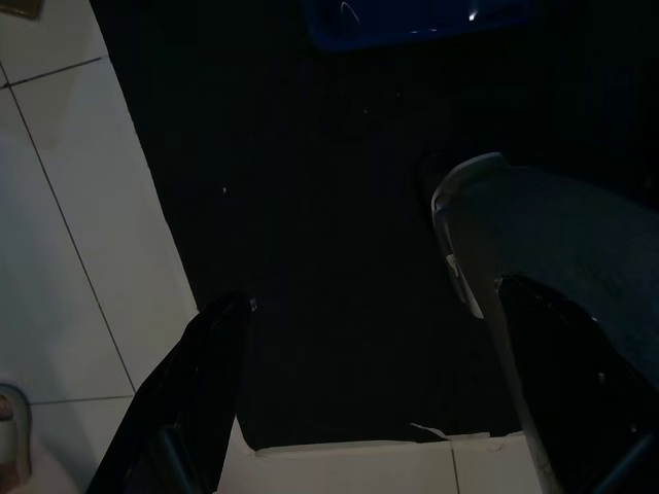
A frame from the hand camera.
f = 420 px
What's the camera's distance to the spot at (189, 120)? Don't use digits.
twenty-four inches
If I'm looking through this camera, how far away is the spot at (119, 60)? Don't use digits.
twenty-three inches
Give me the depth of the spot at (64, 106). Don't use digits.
twenty-five inches
